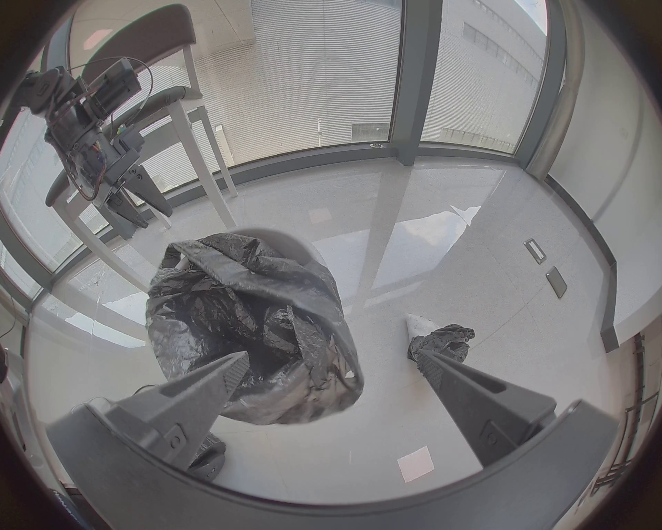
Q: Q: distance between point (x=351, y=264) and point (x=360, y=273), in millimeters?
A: 34 millimetres
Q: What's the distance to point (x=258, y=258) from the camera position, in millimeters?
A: 187 millimetres
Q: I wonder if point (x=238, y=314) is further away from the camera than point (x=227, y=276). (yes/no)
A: yes
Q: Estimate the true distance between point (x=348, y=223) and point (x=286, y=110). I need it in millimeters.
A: 591 millimetres
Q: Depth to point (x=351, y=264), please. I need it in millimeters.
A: 480 millimetres
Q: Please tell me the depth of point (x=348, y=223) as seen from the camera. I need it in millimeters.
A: 568 millimetres
